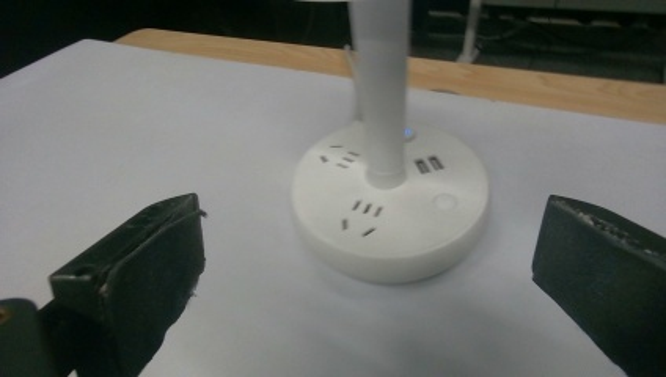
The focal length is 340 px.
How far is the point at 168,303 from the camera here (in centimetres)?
7.2

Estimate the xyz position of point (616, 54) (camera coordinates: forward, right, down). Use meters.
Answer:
(1.515, 1.269, -0.599)

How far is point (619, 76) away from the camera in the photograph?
4.619 feet

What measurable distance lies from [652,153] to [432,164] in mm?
164

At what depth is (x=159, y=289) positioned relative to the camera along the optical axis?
0.225ft

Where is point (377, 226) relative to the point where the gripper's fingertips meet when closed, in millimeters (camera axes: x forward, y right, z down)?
(67, 15, 14)

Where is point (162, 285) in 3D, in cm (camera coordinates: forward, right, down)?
(7.0, -3.5, 2.0)

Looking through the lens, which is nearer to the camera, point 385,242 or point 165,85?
point 385,242

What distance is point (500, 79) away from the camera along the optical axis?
35.7 cm

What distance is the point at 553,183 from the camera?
0.746 ft

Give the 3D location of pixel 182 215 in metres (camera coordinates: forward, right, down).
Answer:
(0.078, -0.034, 0.006)

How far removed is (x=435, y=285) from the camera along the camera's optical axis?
18.4 cm

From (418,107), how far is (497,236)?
14.2 cm

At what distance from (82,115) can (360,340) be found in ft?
1.226

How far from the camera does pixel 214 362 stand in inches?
6.68

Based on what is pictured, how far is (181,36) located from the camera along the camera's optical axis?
0.534 m

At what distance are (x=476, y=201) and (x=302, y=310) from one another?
0.362ft

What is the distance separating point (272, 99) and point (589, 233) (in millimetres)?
305

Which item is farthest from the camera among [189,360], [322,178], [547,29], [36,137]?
[547,29]

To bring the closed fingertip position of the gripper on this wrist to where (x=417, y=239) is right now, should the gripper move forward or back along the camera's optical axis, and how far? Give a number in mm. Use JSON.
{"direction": "forward", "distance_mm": 59}

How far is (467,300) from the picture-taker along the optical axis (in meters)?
0.177

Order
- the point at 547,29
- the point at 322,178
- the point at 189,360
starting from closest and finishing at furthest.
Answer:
the point at 189,360, the point at 322,178, the point at 547,29

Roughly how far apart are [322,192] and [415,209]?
2.13 inches

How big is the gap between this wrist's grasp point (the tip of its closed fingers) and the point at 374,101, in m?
0.066

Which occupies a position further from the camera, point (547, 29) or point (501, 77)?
point (547, 29)

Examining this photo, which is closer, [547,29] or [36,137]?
[36,137]

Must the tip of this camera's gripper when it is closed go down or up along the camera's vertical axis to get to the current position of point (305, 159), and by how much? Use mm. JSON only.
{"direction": "up", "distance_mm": 25}
